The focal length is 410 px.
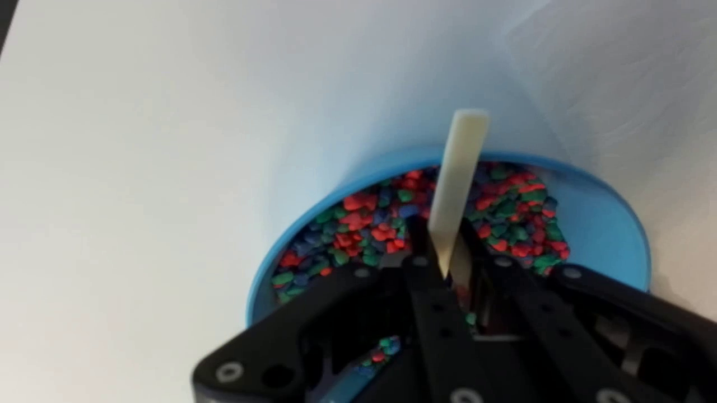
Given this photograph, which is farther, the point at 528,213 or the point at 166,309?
the point at 166,309

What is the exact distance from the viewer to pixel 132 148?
195 mm

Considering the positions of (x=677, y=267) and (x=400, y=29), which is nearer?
(x=400, y=29)

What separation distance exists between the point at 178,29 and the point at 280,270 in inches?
4.23

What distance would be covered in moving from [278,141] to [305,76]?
3.5cm

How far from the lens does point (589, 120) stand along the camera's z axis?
204 millimetres

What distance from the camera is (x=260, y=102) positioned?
0.187 metres

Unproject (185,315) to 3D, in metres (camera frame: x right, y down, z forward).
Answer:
(-0.111, 0.071, 0.260)

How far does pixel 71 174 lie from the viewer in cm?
20.1

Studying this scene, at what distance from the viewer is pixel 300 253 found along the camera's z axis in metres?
0.167

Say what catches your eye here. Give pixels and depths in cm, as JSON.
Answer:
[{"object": "spoon", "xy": [459, 173], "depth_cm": 14.0}]

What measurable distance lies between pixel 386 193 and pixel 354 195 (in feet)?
0.052

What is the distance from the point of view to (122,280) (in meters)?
0.240

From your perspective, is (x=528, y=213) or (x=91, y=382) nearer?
(x=528, y=213)

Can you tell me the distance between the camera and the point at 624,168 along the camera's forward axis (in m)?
0.222

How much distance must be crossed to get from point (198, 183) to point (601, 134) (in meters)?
0.206

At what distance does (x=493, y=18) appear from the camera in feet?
0.571

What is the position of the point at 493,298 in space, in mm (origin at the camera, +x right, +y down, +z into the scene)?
(37, 27, 116)
